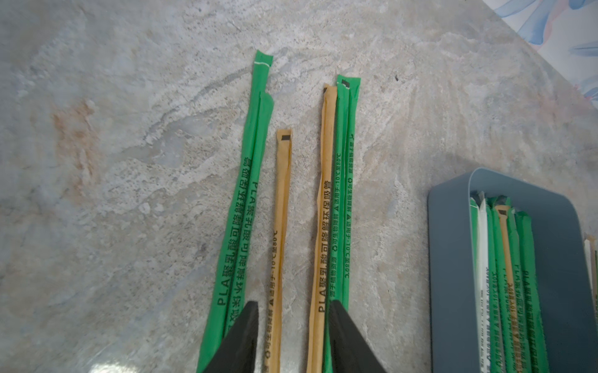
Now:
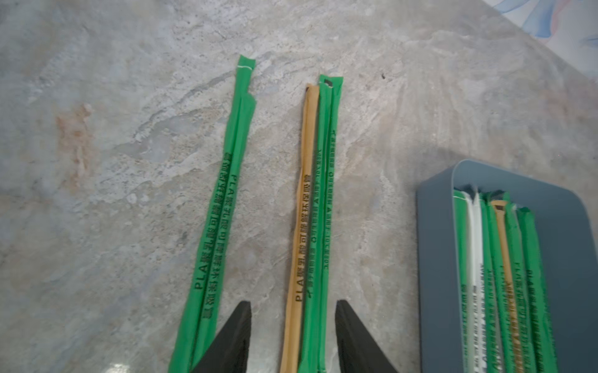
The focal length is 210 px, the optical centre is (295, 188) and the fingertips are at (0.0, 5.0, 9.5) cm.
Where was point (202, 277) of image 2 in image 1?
[225, 292]
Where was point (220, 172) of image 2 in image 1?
[240, 179]
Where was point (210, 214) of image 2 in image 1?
[231, 224]
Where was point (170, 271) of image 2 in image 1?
[189, 286]
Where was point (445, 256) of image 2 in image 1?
[462, 264]
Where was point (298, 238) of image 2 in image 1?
[319, 247]
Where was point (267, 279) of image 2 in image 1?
[289, 290]
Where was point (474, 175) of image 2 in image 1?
[483, 182]
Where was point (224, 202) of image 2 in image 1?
[245, 211]
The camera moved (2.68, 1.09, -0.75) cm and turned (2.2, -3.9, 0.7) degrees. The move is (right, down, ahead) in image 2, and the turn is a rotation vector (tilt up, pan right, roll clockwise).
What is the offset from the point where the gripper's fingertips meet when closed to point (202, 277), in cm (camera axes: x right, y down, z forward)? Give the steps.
In image 1: (225, 292)
Lens distortion: small
Corrected for the turn = (225, 292) rotated by (-2.2, 3.9, -0.7) degrees = (241, 301)
Parallax in x = 241 - 202 = 39 px
Pixels from centre = 241 - 295 = -54 px
Depth = (focal length * move right - pixels from centre * move ahead) / parallax = (210 * 2.68 - (-54) * (-0.75)) / 39 = (562.8 - 40.5) / 39 = 522.3 / 39 = 13.4 cm
Right of the camera ≈ -6.0 cm
Down from the camera ≈ 5.3 cm
Offset = (right, down, depth) - fingertips = (-6.0, 5.3, 13.4) - (0.0, 5.0, 9.5) = (-6.0, 0.3, 3.9) cm
Between the fingers? no
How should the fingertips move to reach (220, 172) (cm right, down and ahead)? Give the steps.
In image 1: (240, 179)
Lens distortion: small
Corrected for the turn = (240, 179) rotated by (-2.2, 3.9, -0.7) degrees = (255, 188)
Parallax in x = 255 - 220 = 35 px
Pixels from centre = 255 - 295 = -40 px
Depth = (focal length * move right - pixels from centre * move ahead) / parallax = (210 * 2.68 - (-40) * (-0.75)) / 35 = (562.8 - 30) / 35 = 532.8 / 35 = 15.2 cm
Right of the camera = (x - centre x) * depth / focal length = (220 - 295) * 15.2 / 210 = -5.4 cm
Down from the camera = (y - centre y) * depth / focal length = (172 - 188) * 15.2 / 210 = -1.2 cm
Offset = (right, down, depth) - fingertips = (-5.4, -1.2, 15.2) - (0.0, 5.0, 9.5) = (-5.4, -6.2, 5.7) cm
Between the fingers? no
